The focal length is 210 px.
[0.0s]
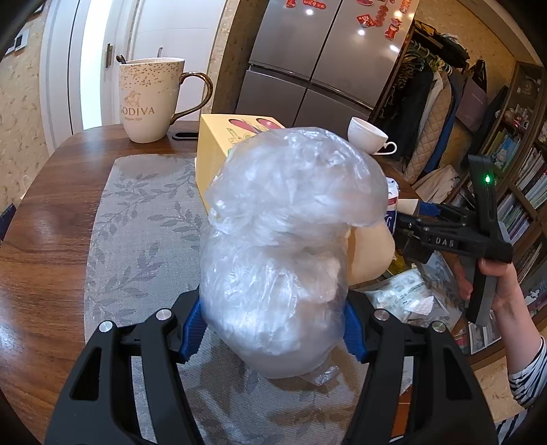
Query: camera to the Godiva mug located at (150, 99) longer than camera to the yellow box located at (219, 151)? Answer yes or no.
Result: yes
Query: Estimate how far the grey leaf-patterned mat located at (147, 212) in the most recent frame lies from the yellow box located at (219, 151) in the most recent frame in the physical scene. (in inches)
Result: approx. 3.5 in
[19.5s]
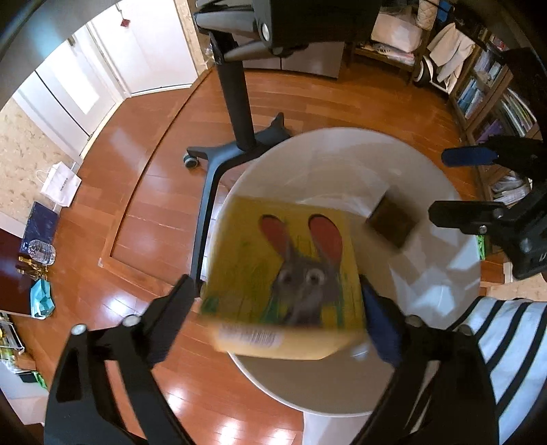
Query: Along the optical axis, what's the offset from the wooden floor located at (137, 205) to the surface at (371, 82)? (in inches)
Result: approx. 6.7 in
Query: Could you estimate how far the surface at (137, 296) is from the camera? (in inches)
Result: approx. 28.4 in
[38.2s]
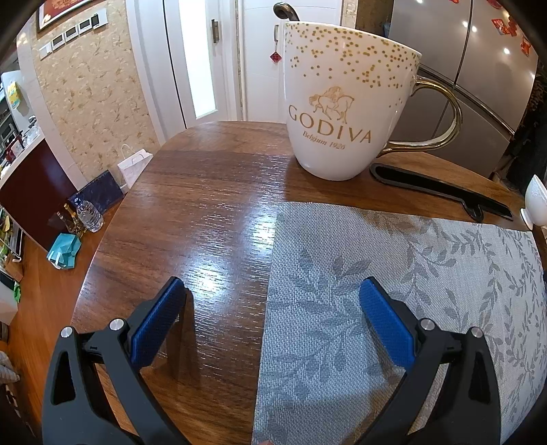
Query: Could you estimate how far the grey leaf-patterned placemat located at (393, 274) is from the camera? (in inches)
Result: approx. 4.4 in
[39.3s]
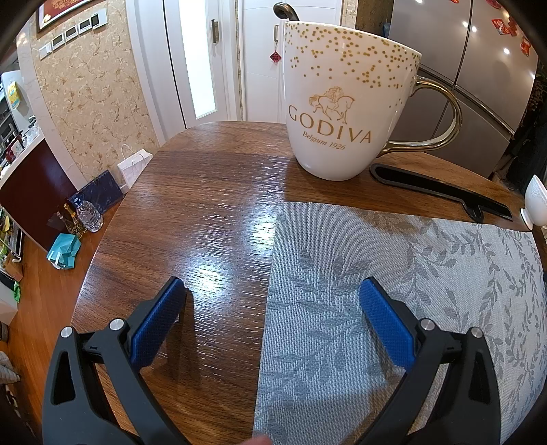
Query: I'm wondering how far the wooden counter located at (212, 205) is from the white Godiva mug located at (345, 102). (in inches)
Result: approx. 4.2 in
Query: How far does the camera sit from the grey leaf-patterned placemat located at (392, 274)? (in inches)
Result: approx. 4.4 in
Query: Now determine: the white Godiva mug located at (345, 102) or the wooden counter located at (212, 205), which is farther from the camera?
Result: the wooden counter
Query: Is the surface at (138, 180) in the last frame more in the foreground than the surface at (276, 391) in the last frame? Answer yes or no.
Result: no
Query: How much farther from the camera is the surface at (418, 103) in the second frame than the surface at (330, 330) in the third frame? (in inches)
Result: 32.0 in
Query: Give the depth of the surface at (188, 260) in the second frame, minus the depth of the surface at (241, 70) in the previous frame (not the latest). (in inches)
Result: -18.9 in
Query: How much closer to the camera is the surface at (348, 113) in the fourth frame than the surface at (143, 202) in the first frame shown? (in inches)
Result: 2.8 in
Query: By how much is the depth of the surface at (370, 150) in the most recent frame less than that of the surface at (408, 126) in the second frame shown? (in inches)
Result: 28.8 in
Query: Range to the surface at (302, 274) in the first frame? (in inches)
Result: approx. 3.1 in
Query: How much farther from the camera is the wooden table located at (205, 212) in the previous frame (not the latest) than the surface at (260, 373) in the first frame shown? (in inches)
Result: 2.0 in
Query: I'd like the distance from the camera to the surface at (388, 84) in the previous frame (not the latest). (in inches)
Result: approx. 3.0 in
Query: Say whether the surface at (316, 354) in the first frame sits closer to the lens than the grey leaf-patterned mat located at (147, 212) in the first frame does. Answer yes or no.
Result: yes
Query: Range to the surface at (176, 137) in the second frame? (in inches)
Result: approx. 35.0 in
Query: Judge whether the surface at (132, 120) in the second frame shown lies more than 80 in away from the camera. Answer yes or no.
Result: no
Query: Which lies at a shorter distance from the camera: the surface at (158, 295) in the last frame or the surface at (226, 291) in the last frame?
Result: the surface at (158, 295) in the last frame
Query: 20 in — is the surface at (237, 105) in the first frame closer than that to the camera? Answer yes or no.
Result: no
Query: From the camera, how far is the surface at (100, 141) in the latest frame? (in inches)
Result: approx. 36.2 in
